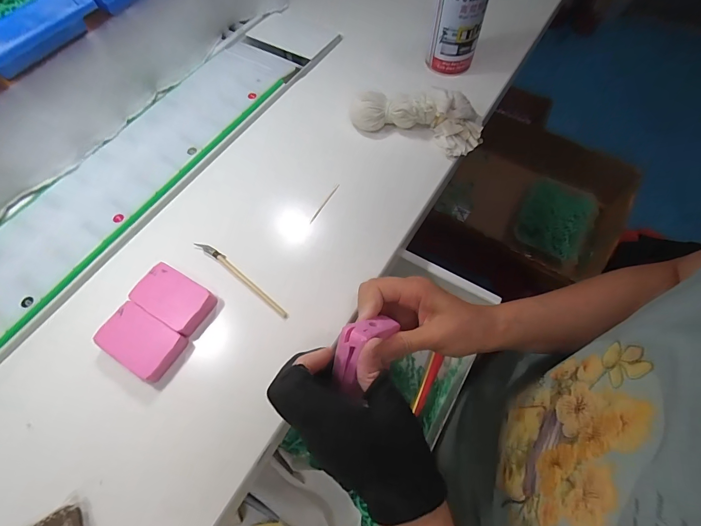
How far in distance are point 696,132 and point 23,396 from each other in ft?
6.71

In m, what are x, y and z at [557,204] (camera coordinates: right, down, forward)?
(0.378, -0.108, 0.647)

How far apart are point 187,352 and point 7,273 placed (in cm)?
21.0

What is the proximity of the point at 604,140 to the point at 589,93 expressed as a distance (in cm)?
21.2

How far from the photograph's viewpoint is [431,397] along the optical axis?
411 mm

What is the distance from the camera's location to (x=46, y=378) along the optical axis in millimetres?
318

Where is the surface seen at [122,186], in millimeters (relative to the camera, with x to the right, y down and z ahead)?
(-260, -88, 403)

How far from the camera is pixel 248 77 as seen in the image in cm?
49.1

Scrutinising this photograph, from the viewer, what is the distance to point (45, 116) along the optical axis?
1.287 feet

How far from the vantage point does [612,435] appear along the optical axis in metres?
0.21

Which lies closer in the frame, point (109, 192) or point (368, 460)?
point (368, 460)

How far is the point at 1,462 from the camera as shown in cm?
29.0

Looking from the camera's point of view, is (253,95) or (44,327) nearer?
(44,327)

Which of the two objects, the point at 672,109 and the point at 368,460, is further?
the point at 672,109

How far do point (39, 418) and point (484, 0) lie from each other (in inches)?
24.43

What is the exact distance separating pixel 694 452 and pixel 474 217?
0.60 metres

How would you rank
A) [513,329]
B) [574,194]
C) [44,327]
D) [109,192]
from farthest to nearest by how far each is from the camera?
[574,194]
[109,192]
[44,327]
[513,329]

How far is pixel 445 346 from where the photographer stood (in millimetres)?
287

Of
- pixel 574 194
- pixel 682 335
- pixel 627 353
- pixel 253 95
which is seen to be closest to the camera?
pixel 682 335

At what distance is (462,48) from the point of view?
0.46m

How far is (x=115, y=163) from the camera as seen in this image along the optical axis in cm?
41.9

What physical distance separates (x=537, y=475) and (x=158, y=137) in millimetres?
519

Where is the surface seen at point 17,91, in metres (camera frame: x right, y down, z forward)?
(-0.345, -0.177, 0.366)
